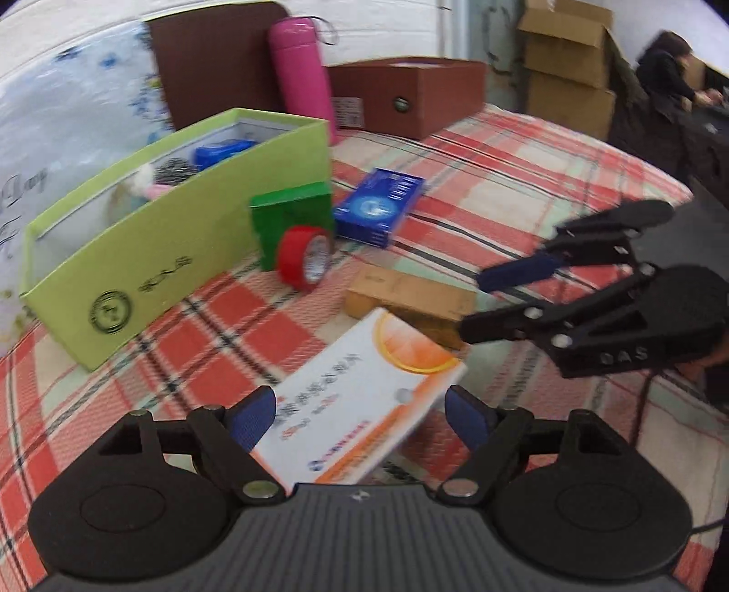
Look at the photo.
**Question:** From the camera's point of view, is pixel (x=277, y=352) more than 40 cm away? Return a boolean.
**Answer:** False

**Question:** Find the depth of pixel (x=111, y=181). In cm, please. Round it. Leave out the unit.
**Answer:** 27

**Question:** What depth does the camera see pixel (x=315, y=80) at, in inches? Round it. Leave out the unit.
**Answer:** 15

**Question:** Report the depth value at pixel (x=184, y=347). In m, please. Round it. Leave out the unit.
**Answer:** 0.21

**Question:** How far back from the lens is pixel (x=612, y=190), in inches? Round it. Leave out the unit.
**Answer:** 14

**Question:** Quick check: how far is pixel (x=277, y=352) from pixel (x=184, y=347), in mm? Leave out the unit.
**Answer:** 71

